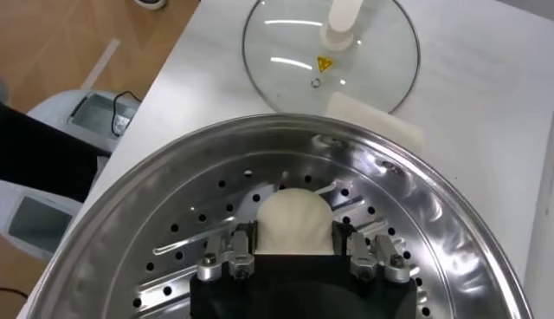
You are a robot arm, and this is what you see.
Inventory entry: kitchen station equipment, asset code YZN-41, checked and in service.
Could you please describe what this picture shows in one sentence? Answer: A gripper holds a pale, rounded bun over a shiny metal steamer with holes in its base, with a clear lid lying on the white table behind it.
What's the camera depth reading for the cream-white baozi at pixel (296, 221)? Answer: It's 0.230 metres away.
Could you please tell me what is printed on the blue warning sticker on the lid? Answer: The sticker is yellow, with a dark symbol.
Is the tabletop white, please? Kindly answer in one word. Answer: Yes
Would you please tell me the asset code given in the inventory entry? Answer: YZN-41
